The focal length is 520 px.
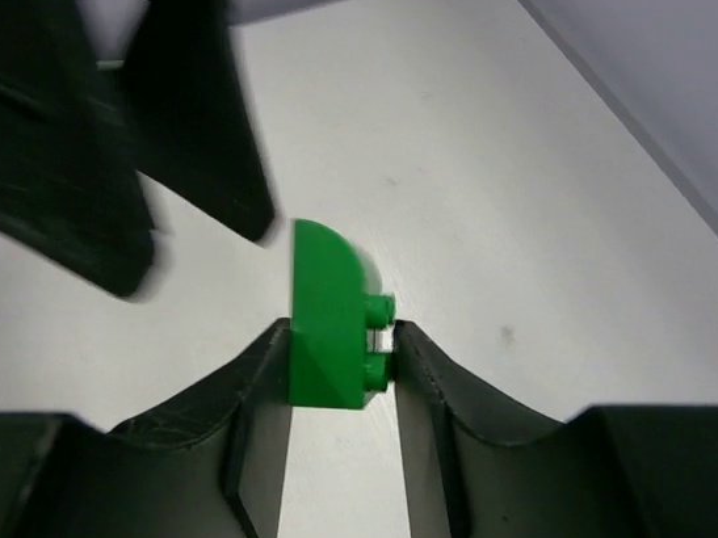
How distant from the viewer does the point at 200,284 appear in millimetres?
478

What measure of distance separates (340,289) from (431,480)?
5.5cm

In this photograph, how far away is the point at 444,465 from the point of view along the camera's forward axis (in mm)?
75

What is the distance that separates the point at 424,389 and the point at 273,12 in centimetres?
68.4

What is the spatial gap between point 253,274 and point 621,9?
502mm

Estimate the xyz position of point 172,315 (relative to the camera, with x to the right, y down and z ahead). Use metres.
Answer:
(-0.169, 0.042, 0.463)

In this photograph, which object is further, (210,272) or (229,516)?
(210,272)

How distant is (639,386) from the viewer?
1.504 ft

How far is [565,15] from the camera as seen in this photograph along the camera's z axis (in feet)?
2.15

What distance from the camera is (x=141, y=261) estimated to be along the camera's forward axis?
9.3 centimetres

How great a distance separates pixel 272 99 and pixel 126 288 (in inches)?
20.86

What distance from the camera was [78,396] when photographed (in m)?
0.43

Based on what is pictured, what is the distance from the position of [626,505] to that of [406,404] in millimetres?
88

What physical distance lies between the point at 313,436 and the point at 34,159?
372 millimetres

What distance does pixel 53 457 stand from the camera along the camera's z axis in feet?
0.12

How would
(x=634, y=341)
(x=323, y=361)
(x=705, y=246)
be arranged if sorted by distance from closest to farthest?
(x=323, y=361)
(x=634, y=341)
(x=705, y=246)

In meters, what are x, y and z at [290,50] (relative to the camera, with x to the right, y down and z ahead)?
(-0.083, -0.265, 0.618)

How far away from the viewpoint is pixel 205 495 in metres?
0.06

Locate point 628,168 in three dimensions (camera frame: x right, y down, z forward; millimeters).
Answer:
(292, -109, 564)

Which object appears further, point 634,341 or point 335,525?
point 634,341

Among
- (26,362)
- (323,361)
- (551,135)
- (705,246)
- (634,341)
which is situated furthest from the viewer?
(551,135)

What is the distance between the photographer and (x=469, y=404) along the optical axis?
8.4 centimetres

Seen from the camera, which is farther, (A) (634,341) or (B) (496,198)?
(B) (496,198)
